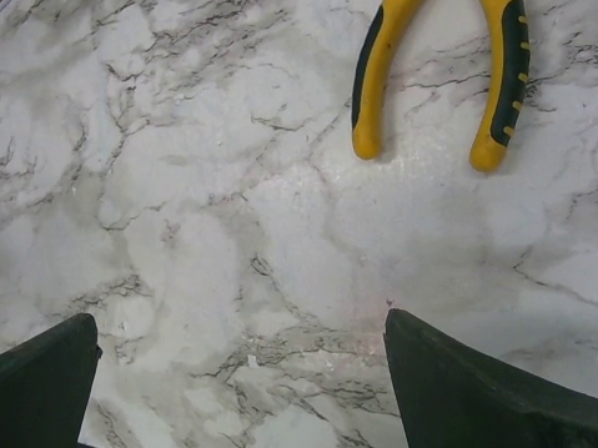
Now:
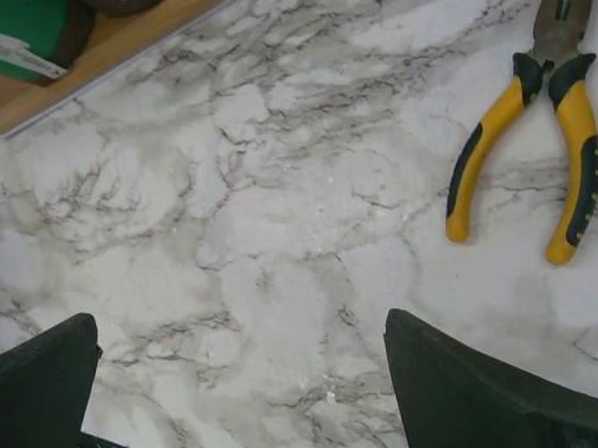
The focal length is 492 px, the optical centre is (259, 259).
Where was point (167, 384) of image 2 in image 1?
hidden
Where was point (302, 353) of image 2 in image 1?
[218, 314]
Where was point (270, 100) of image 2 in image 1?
[154, 21]
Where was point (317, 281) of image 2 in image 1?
[225, 228]
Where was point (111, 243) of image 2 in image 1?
[15, 214]
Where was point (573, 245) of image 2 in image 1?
[502, 143]
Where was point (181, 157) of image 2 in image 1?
[71, 105]
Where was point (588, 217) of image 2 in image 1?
[517, 105]
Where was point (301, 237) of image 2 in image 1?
[203, 179]
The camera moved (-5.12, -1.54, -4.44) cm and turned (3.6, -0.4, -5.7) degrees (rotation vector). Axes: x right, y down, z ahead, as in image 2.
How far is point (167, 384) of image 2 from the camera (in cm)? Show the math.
In image 1: hidden, so can't triangulate
Estimated depth: about 36.7 cm
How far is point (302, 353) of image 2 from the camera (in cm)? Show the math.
In image 1: (218, 314)
Lens distortion: small
Without the rotation = (218, 314) rotated by (-3.6, 0.4, 5.7) degrees = (214, 341)
Shift in x = 214 - 302 = -88 px
Pixels from centre = 214 - 259 = -45 px
Depth = (focal length * move right - pixels from centre * move ahead) / shift = (492 * (-5.12) - (-45) * (-4.44)) / (-88) = (-2519.04 - 199.8) / (-88) = -2718.84 / (-88) = 30.9 cm
